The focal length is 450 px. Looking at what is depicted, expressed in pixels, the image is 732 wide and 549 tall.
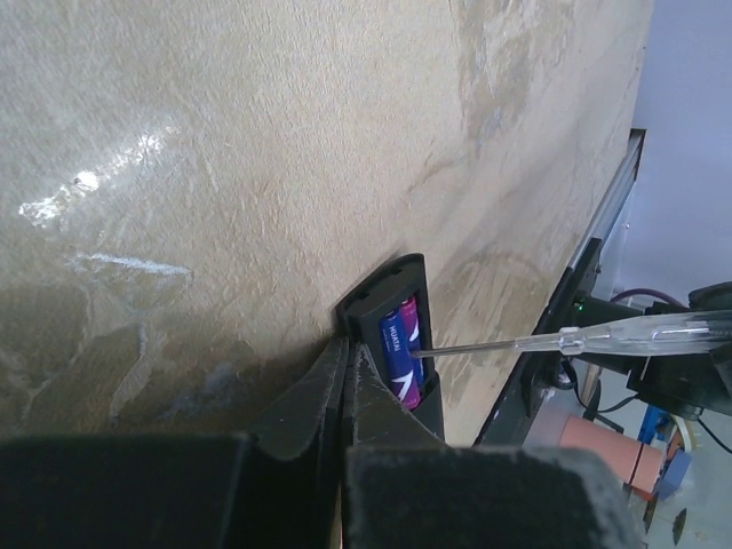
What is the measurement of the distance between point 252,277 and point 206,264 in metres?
0.014

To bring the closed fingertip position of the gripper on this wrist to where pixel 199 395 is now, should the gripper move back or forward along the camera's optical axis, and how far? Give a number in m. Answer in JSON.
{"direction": "back", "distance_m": 0.039}

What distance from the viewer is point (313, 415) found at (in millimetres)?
85

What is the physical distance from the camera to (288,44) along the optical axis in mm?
102

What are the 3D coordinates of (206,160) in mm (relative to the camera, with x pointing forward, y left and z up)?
(94, 35, 25)

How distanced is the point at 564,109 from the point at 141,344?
287 mm

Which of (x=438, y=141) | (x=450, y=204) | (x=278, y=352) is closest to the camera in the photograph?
(x=278, y=352)

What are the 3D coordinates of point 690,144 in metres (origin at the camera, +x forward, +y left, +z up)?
(0.544, -0.391, 0.165)

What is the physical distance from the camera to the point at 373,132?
0.447ft

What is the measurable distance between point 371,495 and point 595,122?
412mm

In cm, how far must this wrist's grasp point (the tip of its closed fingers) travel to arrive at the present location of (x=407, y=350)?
2.6

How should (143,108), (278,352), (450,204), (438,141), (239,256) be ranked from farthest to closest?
(450,204) > (438,141) > (278,352) > (239,256) > (143,108)

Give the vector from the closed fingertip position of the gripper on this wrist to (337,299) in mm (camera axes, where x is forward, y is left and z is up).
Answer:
(-3, 3, 18)

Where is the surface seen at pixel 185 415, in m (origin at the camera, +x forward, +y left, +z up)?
(0.107, 0.045, -0.033)

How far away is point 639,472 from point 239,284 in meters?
0.719

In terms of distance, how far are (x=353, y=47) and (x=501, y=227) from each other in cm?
15.6

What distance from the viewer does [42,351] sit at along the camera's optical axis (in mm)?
78

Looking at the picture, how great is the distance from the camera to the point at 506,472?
0.105 ft

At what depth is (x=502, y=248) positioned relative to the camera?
10.31 inches

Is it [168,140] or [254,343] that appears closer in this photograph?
[168,140]

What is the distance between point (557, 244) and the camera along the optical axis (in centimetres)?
37.6

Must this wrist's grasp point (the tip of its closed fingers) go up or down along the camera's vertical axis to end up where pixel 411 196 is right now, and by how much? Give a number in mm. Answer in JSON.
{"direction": "up", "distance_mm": 54}

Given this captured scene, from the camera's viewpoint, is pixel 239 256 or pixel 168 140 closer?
pixel 168 140

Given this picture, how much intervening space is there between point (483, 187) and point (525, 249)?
4.10 inches

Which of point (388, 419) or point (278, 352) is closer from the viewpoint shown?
point (388, 419)

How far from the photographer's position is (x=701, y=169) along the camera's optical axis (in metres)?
0.558

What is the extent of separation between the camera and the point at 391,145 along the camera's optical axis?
145mm
